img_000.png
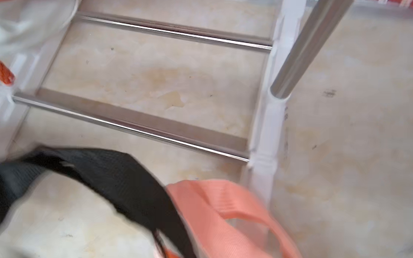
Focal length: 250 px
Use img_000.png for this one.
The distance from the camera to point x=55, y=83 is 38.3 centimetres.
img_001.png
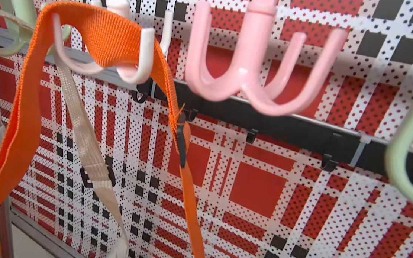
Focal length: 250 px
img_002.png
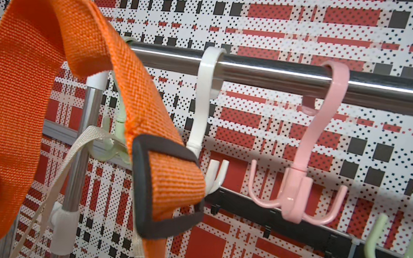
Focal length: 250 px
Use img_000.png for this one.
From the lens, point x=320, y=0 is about 22.0 centimetres away.
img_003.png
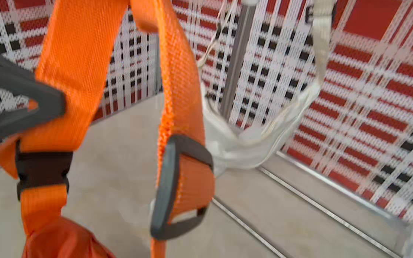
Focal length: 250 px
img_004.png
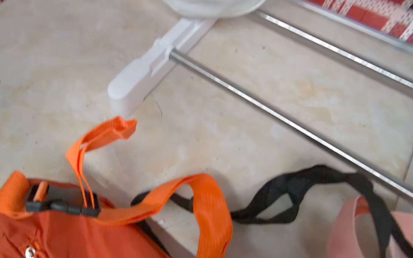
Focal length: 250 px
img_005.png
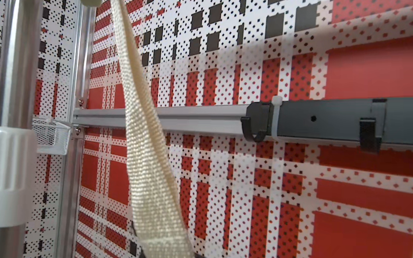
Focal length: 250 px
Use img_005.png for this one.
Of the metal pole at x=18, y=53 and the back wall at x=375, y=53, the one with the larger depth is the back wall.
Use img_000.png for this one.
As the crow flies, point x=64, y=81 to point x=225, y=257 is 35.0 centimetres.
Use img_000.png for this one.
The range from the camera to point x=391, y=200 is 34.4 centimetres.
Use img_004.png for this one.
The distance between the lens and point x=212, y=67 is 43.4 centimetres.
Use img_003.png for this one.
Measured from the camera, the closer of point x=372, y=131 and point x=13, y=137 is point x=13, y=137.
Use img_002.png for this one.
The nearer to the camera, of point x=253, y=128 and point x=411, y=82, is point x=411, y=82.
